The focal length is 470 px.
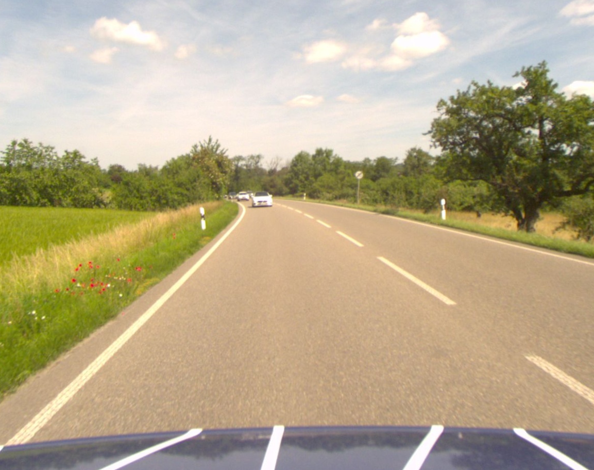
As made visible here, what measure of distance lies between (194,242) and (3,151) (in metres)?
38.5

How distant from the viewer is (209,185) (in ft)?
179

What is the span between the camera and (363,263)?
991cm

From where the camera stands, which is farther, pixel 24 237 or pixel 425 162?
pixel 425 162

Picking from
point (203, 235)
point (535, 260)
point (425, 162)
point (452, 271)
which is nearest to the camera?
point (452, 271)

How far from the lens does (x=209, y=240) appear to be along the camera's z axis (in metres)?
15.6

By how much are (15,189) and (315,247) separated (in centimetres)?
3887

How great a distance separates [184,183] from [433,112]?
112 ft

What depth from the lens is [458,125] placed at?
2200 centimetres

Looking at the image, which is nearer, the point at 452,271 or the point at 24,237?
the point at 452,271

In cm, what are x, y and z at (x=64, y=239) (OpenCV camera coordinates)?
(-967, 15, 1926)

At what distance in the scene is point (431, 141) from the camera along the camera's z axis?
23142 millimetres

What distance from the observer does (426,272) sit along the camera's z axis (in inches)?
351

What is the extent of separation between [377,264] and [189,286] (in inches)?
153

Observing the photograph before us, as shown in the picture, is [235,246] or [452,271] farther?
[235,246]

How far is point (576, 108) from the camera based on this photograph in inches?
853

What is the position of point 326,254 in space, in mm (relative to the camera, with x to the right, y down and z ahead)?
(720, 435, 11645)

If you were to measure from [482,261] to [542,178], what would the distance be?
13141mm

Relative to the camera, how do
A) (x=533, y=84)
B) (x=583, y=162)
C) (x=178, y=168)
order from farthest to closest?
(x=178, y=168) > (x=533, y=84) > (x=583, y=162)

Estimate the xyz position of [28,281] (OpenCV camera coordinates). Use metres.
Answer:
(-6.11, 1.03, 10.60)

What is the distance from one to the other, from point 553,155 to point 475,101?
5006 mm

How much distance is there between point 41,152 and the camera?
43771 millimetres

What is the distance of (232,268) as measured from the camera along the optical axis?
10.1 m
